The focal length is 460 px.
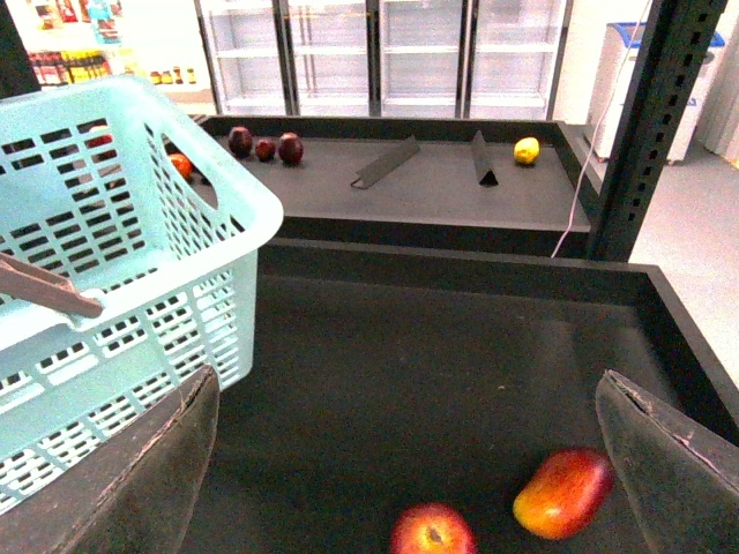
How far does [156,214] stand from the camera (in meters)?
0.481

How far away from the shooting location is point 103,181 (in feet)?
1.443

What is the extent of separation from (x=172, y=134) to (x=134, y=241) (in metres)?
0.184

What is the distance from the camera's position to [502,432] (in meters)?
0.560

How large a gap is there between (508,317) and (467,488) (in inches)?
12.65

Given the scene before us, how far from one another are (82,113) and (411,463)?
48.4cm

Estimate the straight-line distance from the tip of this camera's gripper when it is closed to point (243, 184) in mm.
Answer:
239

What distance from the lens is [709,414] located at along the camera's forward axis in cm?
53.2

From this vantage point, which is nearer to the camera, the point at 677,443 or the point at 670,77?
the point at 677,443

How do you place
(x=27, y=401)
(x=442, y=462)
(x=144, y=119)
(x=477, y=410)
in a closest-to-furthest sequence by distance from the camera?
1. (x=27, y=401)
2. (x=144, y=119)
3. (x=442, y=462)
4. (x=477, y=410)

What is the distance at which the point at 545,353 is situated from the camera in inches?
26.57

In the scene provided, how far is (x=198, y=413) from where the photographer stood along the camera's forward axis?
3.38 inches

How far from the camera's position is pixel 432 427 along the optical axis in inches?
22.42

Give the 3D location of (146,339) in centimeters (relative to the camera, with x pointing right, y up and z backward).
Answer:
(-13.6, -3.5, -27.8)

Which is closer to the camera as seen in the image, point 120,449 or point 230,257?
point 120,449

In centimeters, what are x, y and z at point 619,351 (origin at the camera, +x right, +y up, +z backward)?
(37.0, -10.2, -67.6)

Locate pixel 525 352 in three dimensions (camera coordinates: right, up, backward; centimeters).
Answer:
(23.1, -10.3, -67.8)

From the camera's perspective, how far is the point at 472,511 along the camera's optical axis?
18.65 inches

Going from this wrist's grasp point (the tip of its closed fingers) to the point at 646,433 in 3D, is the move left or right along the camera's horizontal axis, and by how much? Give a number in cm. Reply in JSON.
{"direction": "right", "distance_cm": 4.2}

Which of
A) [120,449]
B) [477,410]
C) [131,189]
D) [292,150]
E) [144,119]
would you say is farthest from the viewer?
[292,150]

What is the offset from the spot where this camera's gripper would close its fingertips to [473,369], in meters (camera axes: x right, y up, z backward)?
(0.140, -0.101, -0.550)

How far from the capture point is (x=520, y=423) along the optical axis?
0.571 m

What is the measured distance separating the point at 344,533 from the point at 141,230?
1.253 feet

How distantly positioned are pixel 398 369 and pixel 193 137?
0.425 meters

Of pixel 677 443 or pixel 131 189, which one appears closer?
pixel 677 443

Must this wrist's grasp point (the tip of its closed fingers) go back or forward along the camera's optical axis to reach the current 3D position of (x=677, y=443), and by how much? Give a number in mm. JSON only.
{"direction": "back", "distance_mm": 24}

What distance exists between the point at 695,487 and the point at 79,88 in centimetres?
49.0
